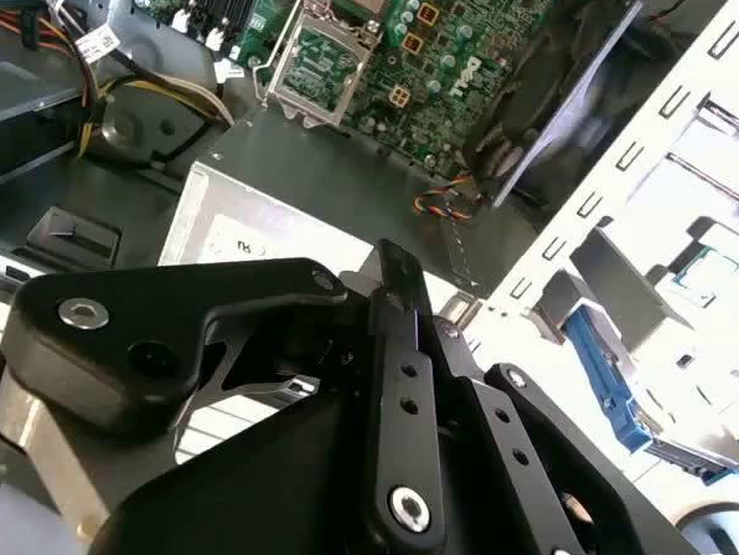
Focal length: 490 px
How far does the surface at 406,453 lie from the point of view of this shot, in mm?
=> Estimated at 70 mm.
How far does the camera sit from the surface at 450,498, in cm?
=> Close to 7.6 cm.
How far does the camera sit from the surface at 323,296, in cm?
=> 10.4 cm from the camera.
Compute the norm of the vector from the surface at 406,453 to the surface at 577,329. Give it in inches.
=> Straight line: 13.1 in.
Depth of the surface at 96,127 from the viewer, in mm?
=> Around 337 mm.
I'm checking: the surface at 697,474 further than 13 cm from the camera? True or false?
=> True
